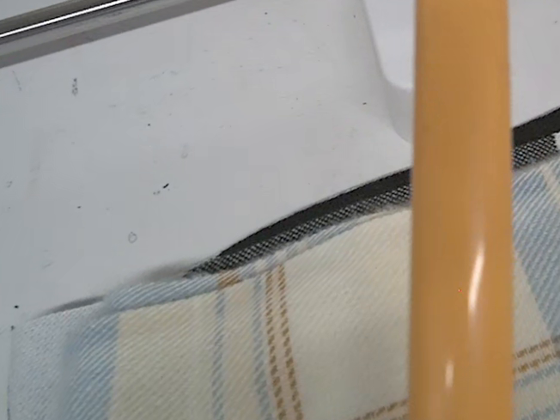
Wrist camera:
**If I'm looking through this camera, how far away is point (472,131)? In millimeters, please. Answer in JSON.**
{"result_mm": 60}

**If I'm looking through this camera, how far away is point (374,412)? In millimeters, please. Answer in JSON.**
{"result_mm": 219}

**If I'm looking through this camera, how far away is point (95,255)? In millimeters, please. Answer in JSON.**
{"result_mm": 313}

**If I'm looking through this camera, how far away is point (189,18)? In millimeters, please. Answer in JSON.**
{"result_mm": 368}

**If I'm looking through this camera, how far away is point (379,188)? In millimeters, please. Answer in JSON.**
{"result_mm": 267}

